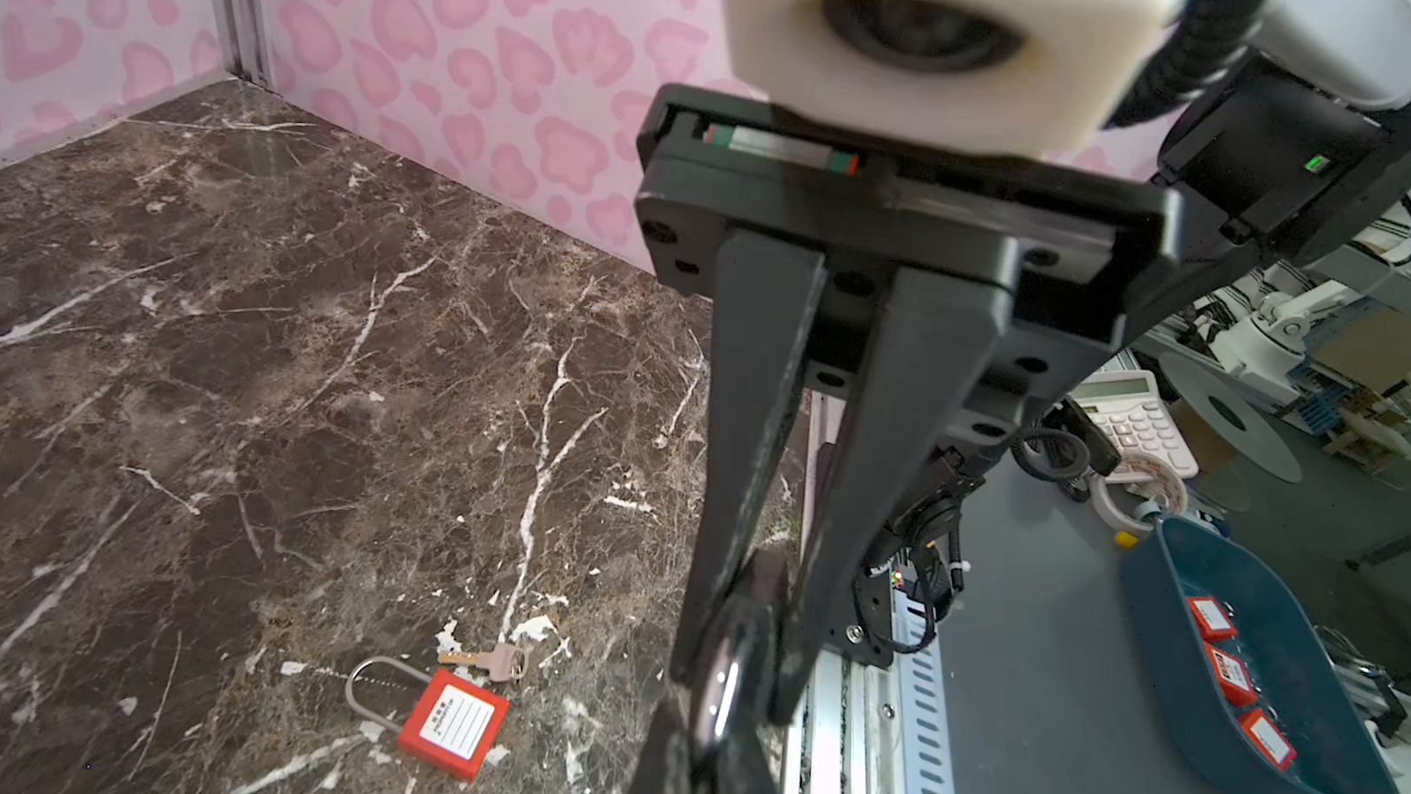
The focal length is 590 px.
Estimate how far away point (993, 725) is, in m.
0.463
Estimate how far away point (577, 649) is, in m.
0.392
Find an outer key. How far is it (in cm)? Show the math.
Pixel: (492, 664)
Endpoints: (439, 662), (525, 662)
Size in the image = 525 - 439 = 86 px
True size ≈ 5.0 cm
Depth = focal length * true size / size in the image = 590 * 5.0 / 86 = 34.3 cm
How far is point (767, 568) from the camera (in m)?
0.108
